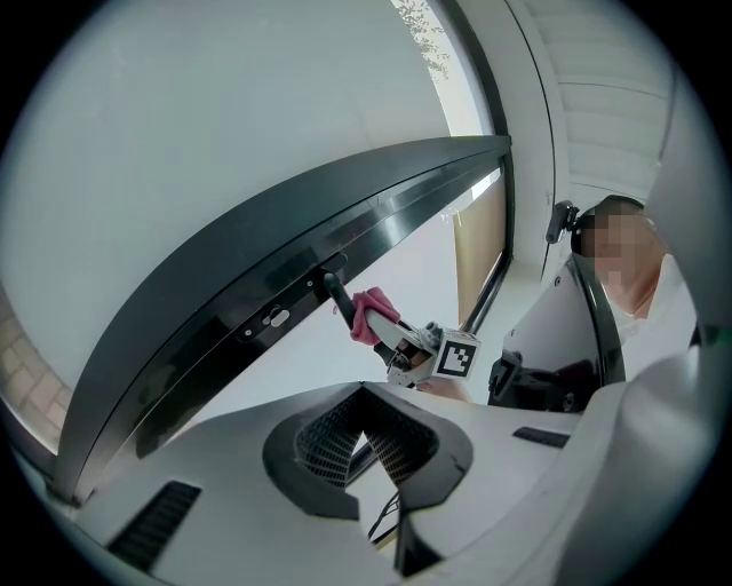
Distance of the handle at x=335, y=292 from the lens in m?
Answer: I'd say 0.254 m.
Is the separation between the spot at x=321, y=270 and the camera under 0.14 m?
Answer: No.
Along the viewing direction, how far away is the spot at x=447, y=369 in m?
Answer: The camera is 0.227 m from the spot at x=447, y=369.
